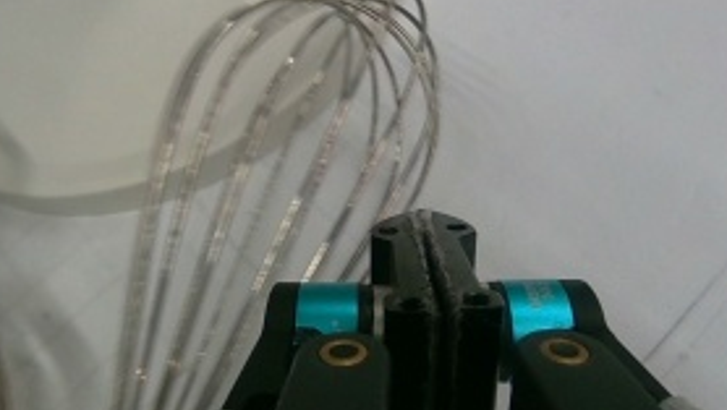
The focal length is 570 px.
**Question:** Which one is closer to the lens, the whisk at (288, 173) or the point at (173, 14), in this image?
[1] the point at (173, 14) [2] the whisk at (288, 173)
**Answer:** 2

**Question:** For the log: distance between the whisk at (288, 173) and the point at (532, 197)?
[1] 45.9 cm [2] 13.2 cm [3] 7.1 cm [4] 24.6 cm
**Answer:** 3

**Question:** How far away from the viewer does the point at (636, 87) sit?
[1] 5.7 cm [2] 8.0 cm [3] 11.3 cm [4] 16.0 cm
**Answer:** 4

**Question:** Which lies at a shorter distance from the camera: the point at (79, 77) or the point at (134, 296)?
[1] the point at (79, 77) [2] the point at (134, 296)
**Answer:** 2

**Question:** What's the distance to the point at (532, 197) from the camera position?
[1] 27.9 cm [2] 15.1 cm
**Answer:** 2

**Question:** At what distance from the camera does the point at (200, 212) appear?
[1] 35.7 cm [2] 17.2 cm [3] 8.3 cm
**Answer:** 2

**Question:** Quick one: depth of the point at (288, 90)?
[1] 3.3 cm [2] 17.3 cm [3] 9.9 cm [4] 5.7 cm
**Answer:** 2

